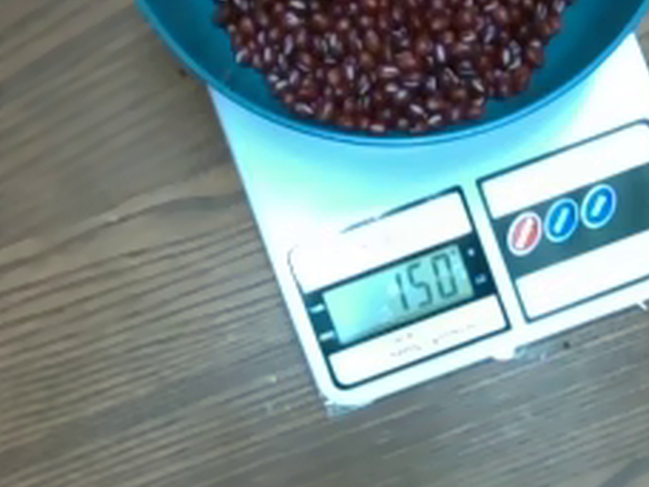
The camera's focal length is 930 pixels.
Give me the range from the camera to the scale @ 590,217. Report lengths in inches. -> Approximately 13.2 inches
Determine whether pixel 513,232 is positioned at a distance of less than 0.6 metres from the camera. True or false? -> True
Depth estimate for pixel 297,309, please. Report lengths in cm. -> Approximately 34.0 centimetres
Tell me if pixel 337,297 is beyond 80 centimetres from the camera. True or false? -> False
